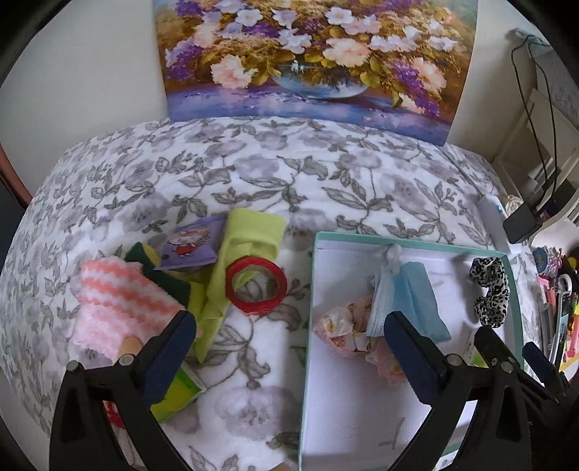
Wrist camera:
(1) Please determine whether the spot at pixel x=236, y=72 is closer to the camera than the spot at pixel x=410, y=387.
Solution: no
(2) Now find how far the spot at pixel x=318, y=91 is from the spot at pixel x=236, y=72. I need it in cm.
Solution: approx. 15.6cm
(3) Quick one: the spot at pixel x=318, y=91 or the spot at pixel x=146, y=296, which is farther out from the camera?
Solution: the spot at pixel x=318, y=91
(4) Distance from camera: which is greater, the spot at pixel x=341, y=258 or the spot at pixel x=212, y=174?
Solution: the spot at pixel x=212, y=174
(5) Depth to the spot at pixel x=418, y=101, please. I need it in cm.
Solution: approx. 30.0cm
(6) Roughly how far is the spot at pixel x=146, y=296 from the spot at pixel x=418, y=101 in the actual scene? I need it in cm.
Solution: approx. 50.4cm
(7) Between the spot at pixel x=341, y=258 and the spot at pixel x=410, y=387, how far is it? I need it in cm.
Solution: approx. 15.8cm
